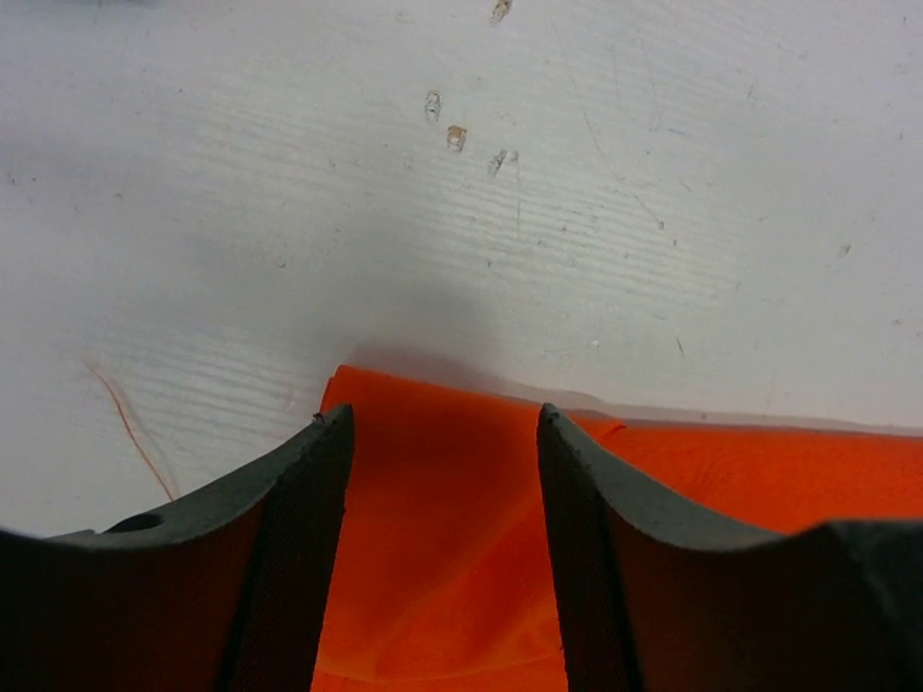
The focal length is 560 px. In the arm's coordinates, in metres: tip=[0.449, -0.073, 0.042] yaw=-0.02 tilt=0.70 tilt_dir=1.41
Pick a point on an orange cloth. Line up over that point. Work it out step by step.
Orange cloth: at (440, 604)
Going straight down, the gripper lands at: (435, 425)
Error right in the picture ≈ 0.001 m
Error up in the picture ≈ -0.059 m
Picture right, in the arm's axes = (cos(yaw), sin(yaw)) = (cos(-0.02), sin(-0.02)) = (1.000, -0.020)
Picture up, in the arm's axes = (-sin(yaw), cos(yaw)) = (0.020, 1.000)
Move = error right × picture right + error up × picture up = 0.001 × (1.000, -0.020) + (-0.059) × (0.020, 1.000) = (0.000, -0.059) m
Goal = tip + move = (0.449, -0.073) + (0.000, -0.059) = (0.449, -0.132) m
Length of the move = √(0.000² + (-0.059)²) = 0.059 m
Lined up before the move (within 0.02 m)? 0.059 ≥ 0.02, so no
